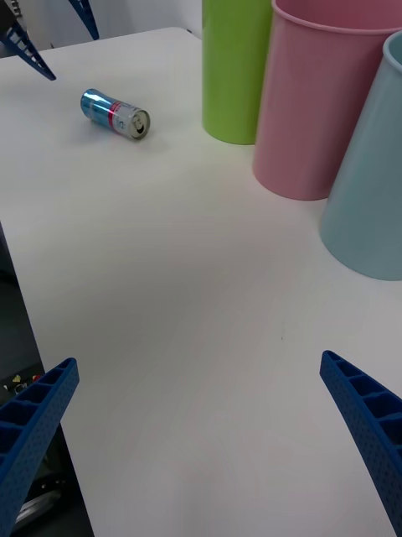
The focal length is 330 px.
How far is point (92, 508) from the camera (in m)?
0.259
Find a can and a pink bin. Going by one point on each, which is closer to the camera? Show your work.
Can: pixel (130, 122), depth ≈ 53.7 cm
Pink bin: pixel (318, 73), depth ≈ 34.5 cm
Comparison: 34.5 < 53.7
Closer to the camera: pink bin
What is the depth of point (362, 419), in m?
0.117
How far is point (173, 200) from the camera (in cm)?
48.4
